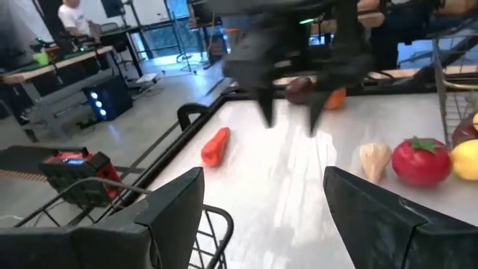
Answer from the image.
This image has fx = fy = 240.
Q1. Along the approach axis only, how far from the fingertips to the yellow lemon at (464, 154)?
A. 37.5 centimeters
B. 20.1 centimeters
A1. B

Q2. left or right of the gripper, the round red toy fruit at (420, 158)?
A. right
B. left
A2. A

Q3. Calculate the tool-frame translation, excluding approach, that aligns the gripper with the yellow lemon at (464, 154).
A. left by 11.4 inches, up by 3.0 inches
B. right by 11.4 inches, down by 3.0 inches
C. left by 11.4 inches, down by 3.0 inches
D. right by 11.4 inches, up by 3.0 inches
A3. B

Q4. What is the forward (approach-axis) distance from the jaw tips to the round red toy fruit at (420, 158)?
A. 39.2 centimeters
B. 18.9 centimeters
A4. B

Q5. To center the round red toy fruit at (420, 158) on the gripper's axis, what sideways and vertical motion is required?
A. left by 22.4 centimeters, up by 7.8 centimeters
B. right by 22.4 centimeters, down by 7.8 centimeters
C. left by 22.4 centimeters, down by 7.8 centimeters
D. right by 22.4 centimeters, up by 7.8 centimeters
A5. B

